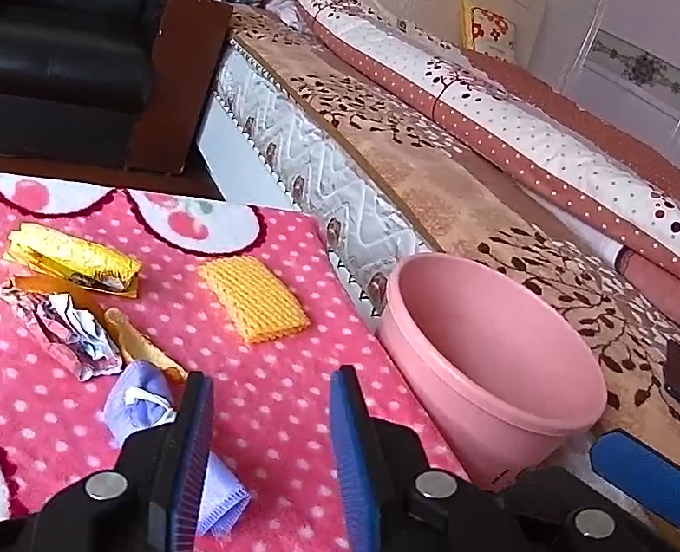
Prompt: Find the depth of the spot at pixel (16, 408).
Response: Roughly 23.3 cm

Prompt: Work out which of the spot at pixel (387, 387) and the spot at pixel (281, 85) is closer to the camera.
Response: The spot at pixel (387, 387)

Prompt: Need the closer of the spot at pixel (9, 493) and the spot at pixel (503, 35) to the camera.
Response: The spot at pixel (9, 493)

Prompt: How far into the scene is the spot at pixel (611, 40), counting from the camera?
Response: Roughly 269.5 cm

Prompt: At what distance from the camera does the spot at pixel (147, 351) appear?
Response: Roughly 30.3 cm

